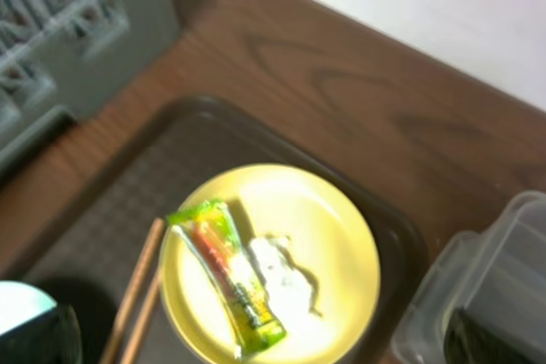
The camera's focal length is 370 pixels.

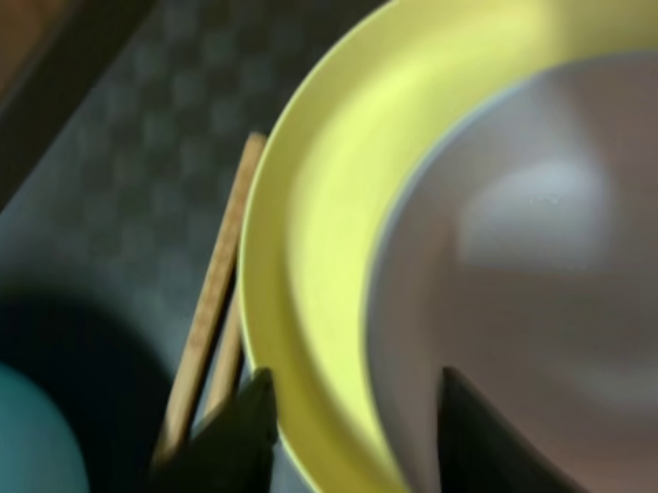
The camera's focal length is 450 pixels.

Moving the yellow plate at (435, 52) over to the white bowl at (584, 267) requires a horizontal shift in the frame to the right.
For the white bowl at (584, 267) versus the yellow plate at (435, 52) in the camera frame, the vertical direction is down.
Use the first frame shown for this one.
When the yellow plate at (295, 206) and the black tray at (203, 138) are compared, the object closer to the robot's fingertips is the yellow plate.
